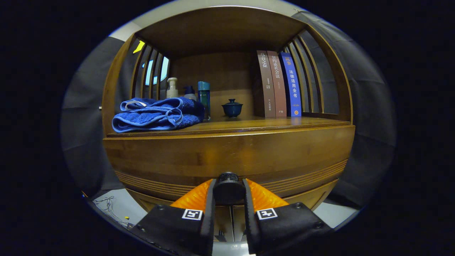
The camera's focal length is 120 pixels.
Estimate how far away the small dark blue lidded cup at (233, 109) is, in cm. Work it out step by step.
Real size ≈ 6.5 cm
Opposite edges: (224, 103), (240, 114)
Size in pixels = √((240 - 224)² + (114 - 103)²) = 19 px
Distance from the camera = focal length · real size / size in pixels = 120 · 6.5 / 19 = 41.1 cm
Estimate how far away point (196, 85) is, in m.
0.463
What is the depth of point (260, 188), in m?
0.109
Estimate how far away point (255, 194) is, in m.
0.098
